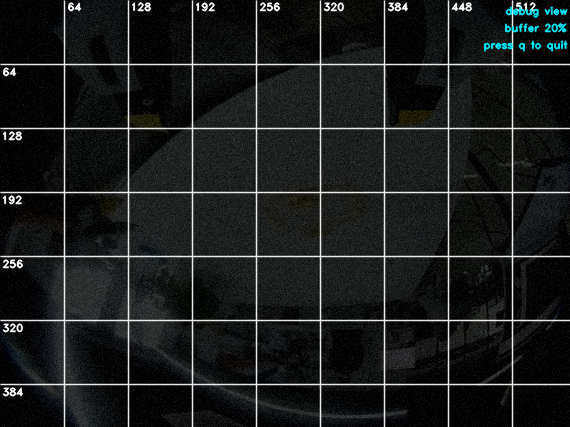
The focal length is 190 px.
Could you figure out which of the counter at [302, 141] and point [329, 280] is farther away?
point [329, 280]
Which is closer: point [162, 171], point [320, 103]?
point [320, 103]
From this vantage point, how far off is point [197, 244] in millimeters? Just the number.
614
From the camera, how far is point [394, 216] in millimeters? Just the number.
367
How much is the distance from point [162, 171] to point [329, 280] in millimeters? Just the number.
686
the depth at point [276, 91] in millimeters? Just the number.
214
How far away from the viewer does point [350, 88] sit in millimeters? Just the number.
193
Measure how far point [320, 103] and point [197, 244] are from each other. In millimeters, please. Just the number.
583
